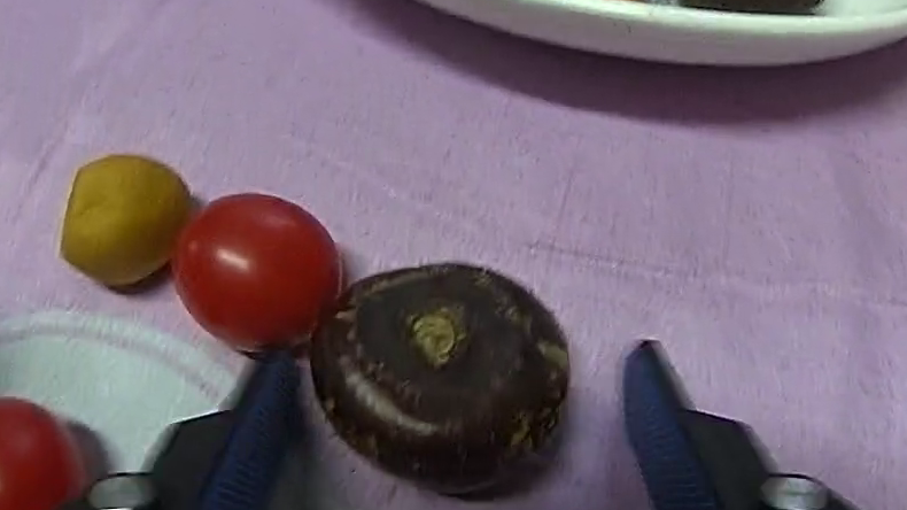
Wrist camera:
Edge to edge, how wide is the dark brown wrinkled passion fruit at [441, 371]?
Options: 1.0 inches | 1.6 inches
1.6 inches
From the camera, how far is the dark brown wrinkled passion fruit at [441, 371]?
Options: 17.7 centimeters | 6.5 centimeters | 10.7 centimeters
10.7 centimeters
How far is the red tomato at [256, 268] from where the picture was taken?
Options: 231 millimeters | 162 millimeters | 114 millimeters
114 millimeters
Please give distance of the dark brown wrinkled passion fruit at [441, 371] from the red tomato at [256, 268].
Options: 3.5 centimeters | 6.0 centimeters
3.5 centimeters
